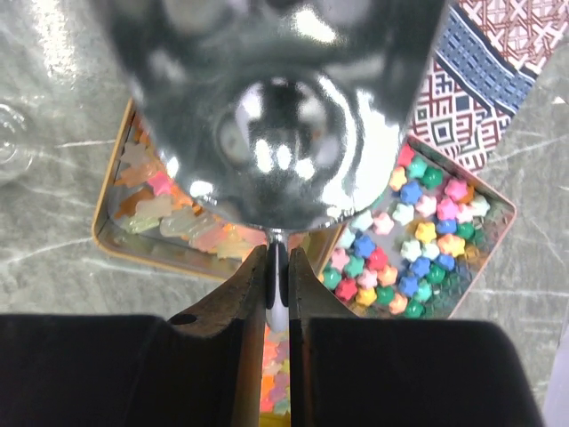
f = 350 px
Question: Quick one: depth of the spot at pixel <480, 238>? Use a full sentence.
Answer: In this image, the depth of the spot at pixel <480, 238> is roughly 384 mm.

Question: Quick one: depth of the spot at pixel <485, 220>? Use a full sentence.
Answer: In this image, the depth of the spot at pixel <485, 220> is roughly 386 mm.

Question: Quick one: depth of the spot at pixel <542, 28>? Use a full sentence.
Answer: In this image, the depth of the spot at pixel <542, 28> is roughly 352 mm.

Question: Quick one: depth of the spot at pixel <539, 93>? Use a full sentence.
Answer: In this image, the depth of the spot at pixel <539, 93> is roughly 381 mm.

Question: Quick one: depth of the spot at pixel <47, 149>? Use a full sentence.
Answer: In this image, the depth of the spot at pixel <47, 149> is roughly 268 mm.

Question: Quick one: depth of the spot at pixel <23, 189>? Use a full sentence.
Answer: In this image, the depth of the spot at pixel <23, 189> is roughly 271 mm.

